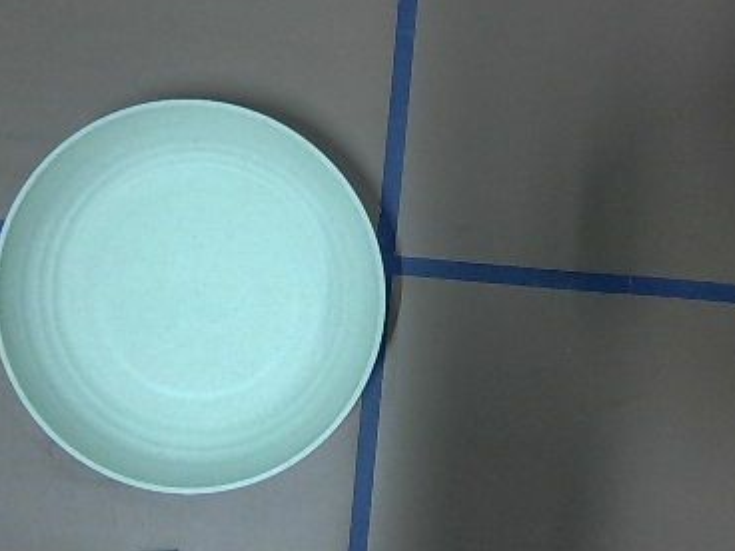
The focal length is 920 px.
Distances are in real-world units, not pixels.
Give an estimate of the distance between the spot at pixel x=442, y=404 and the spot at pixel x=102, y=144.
224 millimetres
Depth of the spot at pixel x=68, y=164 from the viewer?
474 millimetres
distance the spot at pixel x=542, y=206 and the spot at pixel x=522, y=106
54 millimetres
